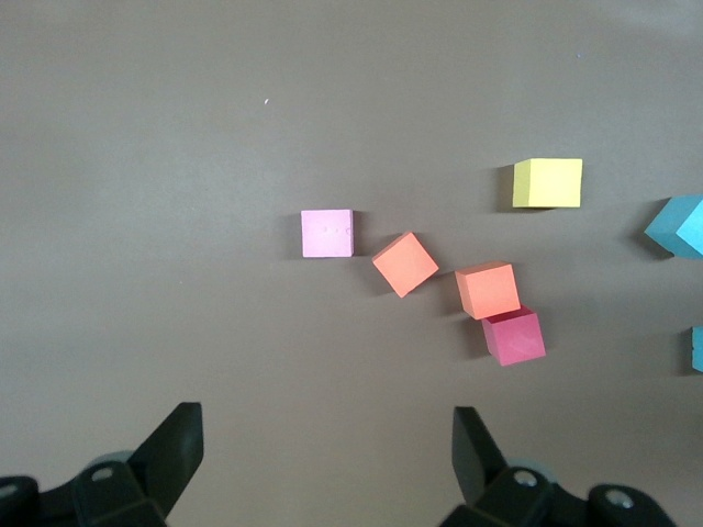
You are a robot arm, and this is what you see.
Operator: To approach the pink block at (513, 334) from its side facing away from the gripper, should you come in from the left or right, in the camera's view?
[A] left [B] right
Robot: B
Operator: A tight bounding box around the orange block at (403, 262) must grow to also include the pink block at (513, 334). Which side edge has to be pushed outward, the right or left one?
[A] right [B] left
Robot: A
